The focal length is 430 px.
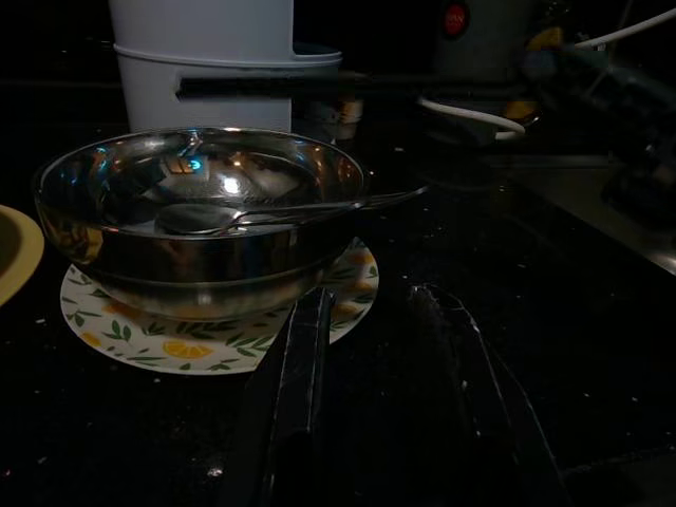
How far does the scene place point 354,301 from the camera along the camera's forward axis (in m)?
0.23

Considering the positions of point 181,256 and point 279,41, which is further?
point 279,41

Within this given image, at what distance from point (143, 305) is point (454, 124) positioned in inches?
20.29

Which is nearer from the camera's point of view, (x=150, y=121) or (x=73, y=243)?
(x=73, y=243)

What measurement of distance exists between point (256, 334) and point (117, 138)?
0.471ft

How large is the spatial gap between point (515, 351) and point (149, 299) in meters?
0.17

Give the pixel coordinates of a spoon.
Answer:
(227, 217)

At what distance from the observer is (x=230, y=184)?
266 millimetres

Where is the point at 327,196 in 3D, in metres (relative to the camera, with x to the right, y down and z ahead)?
(-0.006, -0.029, 0.246)

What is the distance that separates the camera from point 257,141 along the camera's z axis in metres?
0.29

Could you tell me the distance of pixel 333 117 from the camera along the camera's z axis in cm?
57.0

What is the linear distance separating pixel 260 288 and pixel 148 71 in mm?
308

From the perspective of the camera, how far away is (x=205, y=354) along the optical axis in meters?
0.20

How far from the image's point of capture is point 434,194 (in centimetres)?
43.1

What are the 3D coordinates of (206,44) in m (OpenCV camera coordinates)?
(-0.114, -0.175, 0.370)

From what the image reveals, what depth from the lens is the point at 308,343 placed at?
0.272 ft

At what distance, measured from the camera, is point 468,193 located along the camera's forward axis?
1.457 feet

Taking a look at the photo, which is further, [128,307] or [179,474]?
[128,307]
